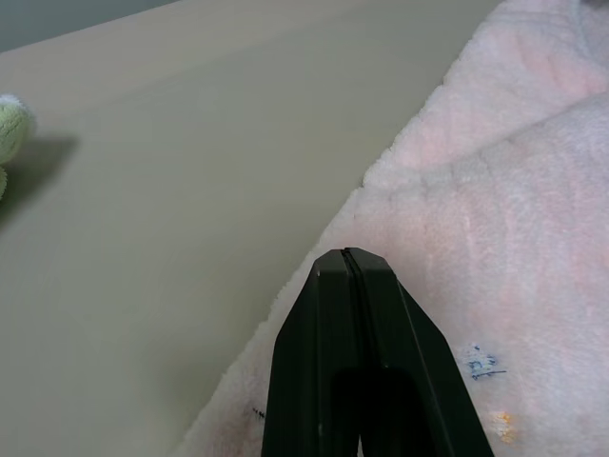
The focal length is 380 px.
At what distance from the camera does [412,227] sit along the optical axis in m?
0.12

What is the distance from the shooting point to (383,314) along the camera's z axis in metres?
0.07

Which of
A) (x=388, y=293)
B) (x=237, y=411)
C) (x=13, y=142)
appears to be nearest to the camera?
(x=388, y=293)

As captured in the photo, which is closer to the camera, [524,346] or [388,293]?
[388,293]

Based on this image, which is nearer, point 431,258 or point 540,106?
point 431,258

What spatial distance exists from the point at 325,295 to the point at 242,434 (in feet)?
0.16

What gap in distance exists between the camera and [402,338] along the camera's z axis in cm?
6.3

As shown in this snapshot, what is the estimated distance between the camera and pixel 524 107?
18.9cm

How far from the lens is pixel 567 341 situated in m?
0.11

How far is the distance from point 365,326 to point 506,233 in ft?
0.25

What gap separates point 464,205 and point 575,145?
6.4 cm

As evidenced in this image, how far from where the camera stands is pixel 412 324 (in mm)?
66

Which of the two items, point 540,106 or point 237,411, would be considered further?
point 540,106

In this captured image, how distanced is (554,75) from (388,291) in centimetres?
21.2

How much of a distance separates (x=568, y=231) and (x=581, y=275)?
0.01 m

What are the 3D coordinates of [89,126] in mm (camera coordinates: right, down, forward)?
(-142, -70, 246)

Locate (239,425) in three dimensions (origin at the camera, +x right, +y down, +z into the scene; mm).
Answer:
(-16, 49, 94)

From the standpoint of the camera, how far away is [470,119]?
183mm

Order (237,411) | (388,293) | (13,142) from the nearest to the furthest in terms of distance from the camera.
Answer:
(388,293), (237,411), (13,142)

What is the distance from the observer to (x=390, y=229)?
12.2 cm

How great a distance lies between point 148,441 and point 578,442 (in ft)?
0.38

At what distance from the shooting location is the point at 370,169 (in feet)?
0.54

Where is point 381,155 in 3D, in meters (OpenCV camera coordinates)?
(0.038, -0.037, 0.184)
